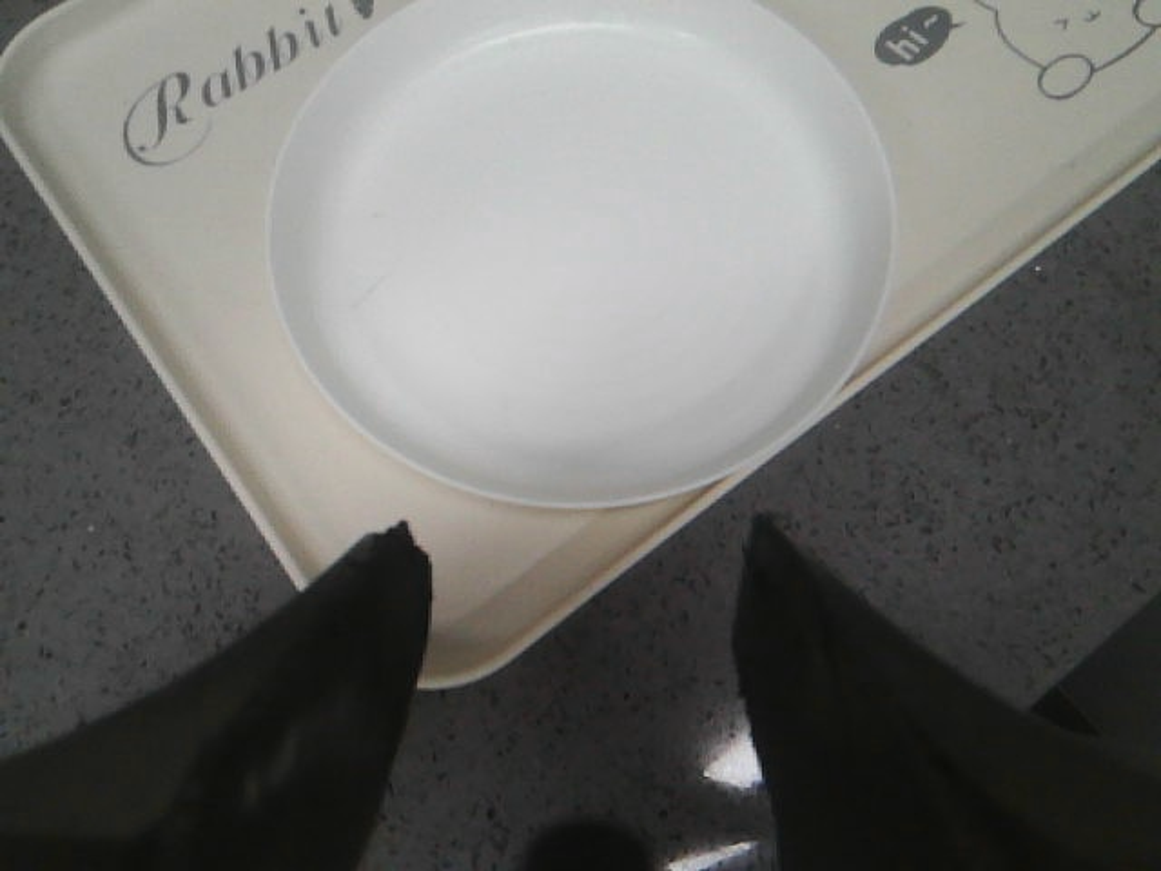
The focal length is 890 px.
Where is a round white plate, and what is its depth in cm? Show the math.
Pixel: (583, 234)
Endpoints: (271, 253), (889, 253)
Span in pixels = 889 − 271 = 618 px
True span ≈ 18.1 cm
Distance = focal length × true span ÷ span in pixels = 890 × 18.1 ÷ 618 = 26.1 cm
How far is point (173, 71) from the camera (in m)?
0.305
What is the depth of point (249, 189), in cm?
28.9
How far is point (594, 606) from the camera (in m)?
0.243
